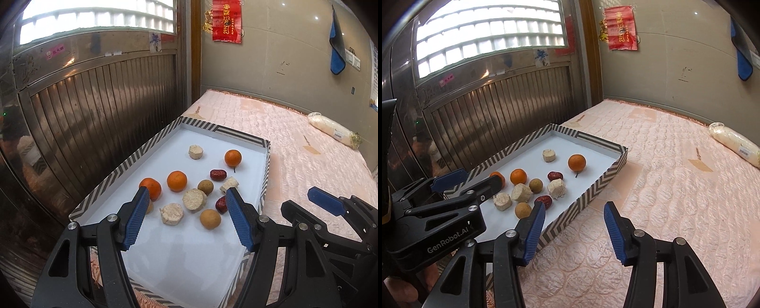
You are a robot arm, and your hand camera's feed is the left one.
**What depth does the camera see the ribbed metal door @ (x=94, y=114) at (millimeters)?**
About 294 mm

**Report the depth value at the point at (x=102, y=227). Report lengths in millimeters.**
About 63 mm

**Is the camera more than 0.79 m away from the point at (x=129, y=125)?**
No

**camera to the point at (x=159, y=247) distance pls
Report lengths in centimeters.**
About 16.0 cm

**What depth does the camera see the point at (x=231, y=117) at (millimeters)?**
About 433 mm

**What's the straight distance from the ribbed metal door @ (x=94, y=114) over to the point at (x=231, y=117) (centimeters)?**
About 39.2 cm

